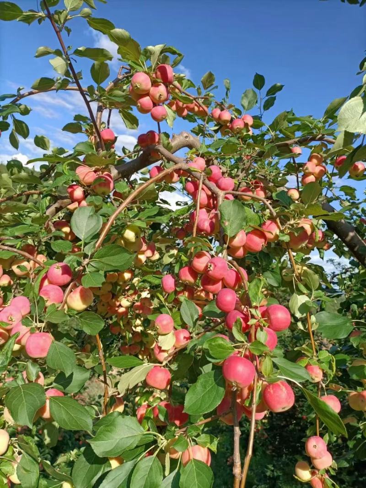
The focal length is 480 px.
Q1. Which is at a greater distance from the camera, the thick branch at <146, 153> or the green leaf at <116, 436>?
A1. thick branch

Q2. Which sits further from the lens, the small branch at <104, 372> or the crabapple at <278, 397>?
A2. small branch

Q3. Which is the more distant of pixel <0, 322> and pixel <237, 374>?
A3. pixel <0, 322>

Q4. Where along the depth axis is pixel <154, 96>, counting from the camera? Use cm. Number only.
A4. 83.8

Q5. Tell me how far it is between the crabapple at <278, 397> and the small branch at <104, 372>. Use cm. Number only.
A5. 31.7

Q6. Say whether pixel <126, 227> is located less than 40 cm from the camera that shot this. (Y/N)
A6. N

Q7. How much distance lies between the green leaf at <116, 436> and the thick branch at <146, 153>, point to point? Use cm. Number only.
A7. 56.3

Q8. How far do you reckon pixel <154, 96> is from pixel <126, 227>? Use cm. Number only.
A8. 23.3

